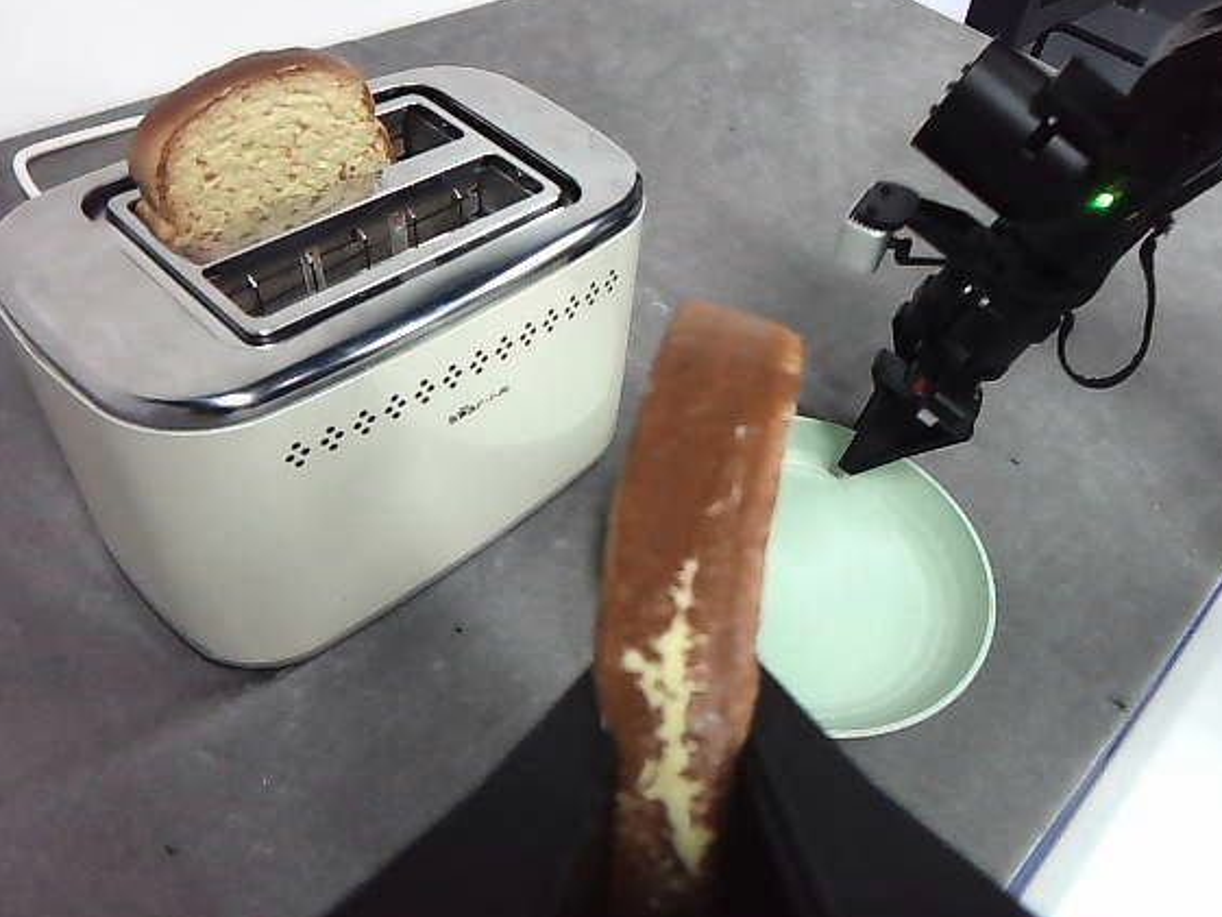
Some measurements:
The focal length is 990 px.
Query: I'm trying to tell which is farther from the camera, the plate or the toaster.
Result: The plate.
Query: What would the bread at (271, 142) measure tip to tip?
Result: 10.0cm.
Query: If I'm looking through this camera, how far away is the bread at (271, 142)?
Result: 39.7cm.
